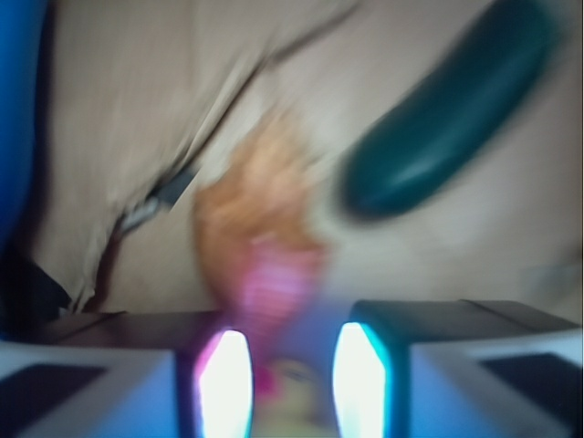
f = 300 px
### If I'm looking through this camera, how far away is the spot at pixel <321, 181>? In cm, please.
8.5

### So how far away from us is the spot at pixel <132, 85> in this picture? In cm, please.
8.6

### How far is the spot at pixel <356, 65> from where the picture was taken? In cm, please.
8.6

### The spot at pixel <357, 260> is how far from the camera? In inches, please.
3.4

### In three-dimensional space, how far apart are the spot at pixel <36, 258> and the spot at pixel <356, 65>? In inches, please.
4.3

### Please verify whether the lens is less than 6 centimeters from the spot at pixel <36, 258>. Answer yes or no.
No.

